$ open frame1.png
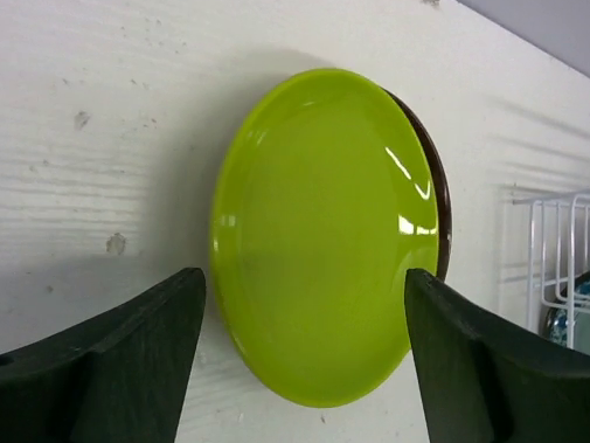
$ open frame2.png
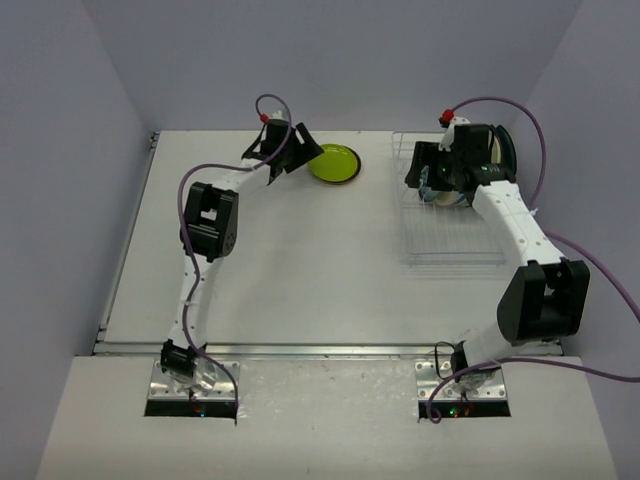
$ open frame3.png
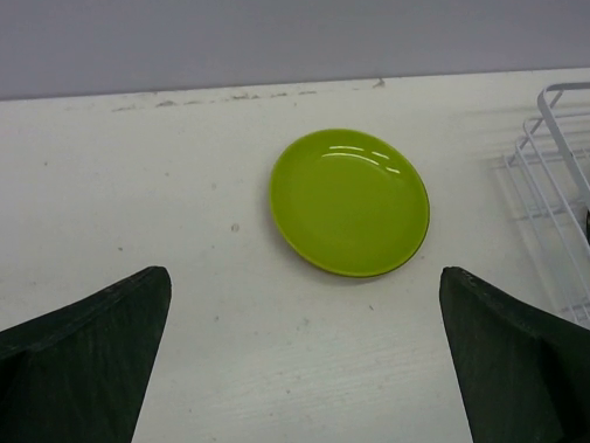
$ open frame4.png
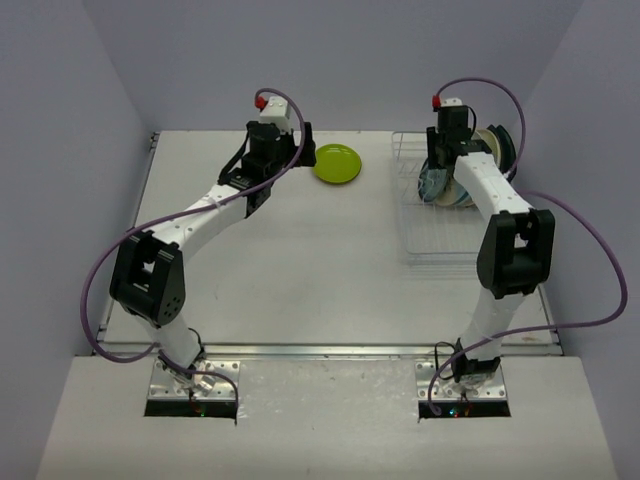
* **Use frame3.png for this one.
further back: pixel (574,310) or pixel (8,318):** pixel (574,310)
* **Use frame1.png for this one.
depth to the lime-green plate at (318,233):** 218 mm
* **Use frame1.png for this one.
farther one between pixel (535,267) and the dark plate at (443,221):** pixel (535,267)
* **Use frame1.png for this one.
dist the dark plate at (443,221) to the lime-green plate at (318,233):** 83 mm
